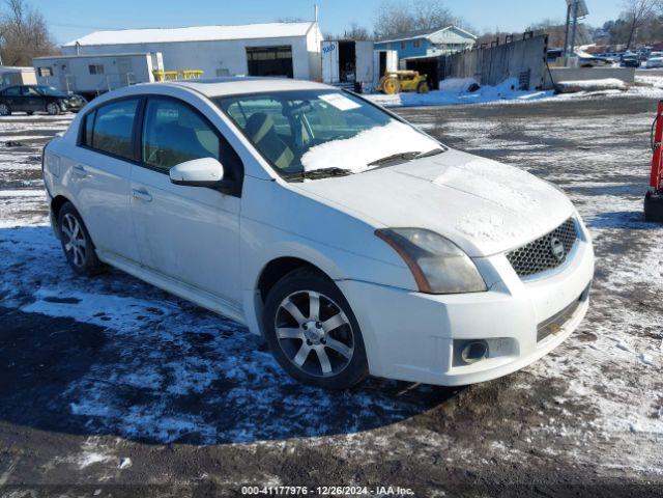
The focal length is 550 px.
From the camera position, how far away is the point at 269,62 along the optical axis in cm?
5316

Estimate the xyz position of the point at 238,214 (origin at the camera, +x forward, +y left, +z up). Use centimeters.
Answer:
(327, 55, 21)

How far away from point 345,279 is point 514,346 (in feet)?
2.92

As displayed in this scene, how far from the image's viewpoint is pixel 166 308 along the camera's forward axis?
439 cm

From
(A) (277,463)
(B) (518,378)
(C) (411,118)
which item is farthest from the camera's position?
(C) (411,118)

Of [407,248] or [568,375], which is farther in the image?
[568,375]

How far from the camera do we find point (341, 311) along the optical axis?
2.90 m

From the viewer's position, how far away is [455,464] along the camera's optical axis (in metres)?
2.57

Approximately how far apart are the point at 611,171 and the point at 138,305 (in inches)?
312

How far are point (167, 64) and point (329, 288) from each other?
51921 mm

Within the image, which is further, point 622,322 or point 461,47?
point 461,47

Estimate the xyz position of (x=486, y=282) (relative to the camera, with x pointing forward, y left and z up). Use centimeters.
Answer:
(264, -74, -16)

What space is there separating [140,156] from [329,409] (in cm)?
233

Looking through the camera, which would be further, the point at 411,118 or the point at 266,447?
the point at 411,118

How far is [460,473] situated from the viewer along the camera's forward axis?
2516 mm

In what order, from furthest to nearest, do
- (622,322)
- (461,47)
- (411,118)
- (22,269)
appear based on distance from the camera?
1. (461,47)
2. (411,118)
3. (22,269)
4. (622,322)

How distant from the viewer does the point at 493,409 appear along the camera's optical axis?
9.72ft

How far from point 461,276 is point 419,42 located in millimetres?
63769

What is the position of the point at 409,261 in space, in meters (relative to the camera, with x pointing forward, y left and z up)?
(2.62, -0.37, -0.06)

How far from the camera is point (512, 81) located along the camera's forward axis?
31.0 meters

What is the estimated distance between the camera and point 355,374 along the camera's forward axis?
2.96 metres

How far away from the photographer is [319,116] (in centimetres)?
402

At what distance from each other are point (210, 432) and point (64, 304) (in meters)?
2.38
